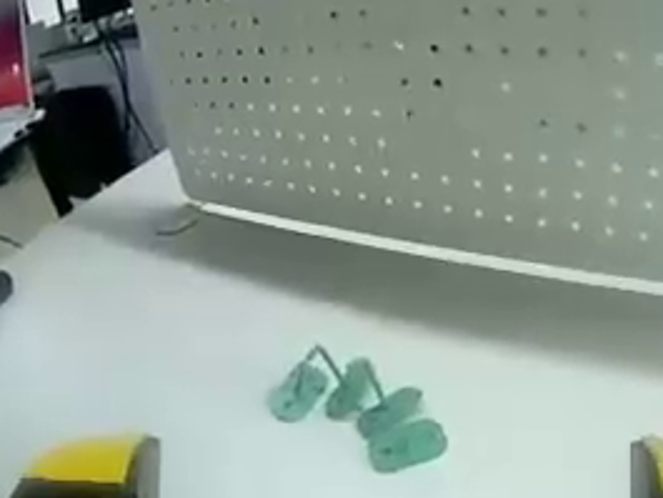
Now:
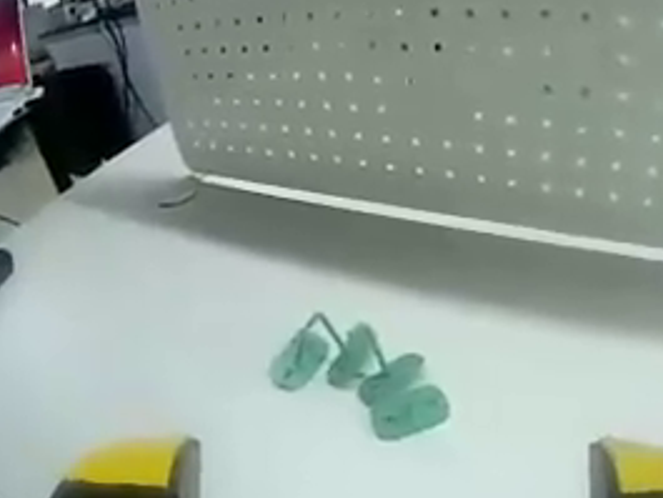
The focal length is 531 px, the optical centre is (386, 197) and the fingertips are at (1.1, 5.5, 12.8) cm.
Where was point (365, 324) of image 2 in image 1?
[363, 358]
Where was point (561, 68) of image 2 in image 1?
[558, 103]
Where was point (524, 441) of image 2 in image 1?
[521, 473]
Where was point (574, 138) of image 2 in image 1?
[571, 173]
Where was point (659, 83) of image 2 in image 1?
[655, 118]
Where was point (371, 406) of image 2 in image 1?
[369, 439]
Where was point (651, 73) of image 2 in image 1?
[647, 108]
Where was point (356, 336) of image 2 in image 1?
[355, 369]
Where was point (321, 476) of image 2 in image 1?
out of view
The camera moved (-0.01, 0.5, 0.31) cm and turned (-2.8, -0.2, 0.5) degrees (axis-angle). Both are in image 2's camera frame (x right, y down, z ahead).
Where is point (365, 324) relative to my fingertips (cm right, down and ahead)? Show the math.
Same point in image 1: (363, 358)
Lens distortion: small
With the camera's turn undone = (363, 358) rotated by (2.8, 0.2, -0.5) degrees = (366, 330)
Parallax in y = 330 - 324 = 6 px, too small to triangulate
Depth: about 35.4 cm
Right of the camera: about -1.5 cm
Down from the camera: about 8.7 cm
From the fingertips = (right, down, depth) - fingertips = (-1.5, 8.7, 35.4) - (1.1, 5.5, 12.8) = (-2.6, 3.2, 22.6) cm
Between the fingers? no
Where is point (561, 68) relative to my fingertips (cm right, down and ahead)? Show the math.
Same point in image 1: (558, 103)
Lens distortion: small
With the camera's turn undone = (558, 103) rotated by (2.8, 0.2, -0.5) degrees = (561, 74)
Parallax in y = 74 - 68 = 6 px, too small to triangulate
Depth: about 32.4 cm
Right of the camera: about 11.3 cm
Down from the camera: about -8.3 cm
From the fingertips = (right, down, depth) - fingertips = (11.3, -8.3, 32.4) - (1.1, 5.5, 12.8) = (10.2, -13.8, 19.6) cm
Between the fingers? no
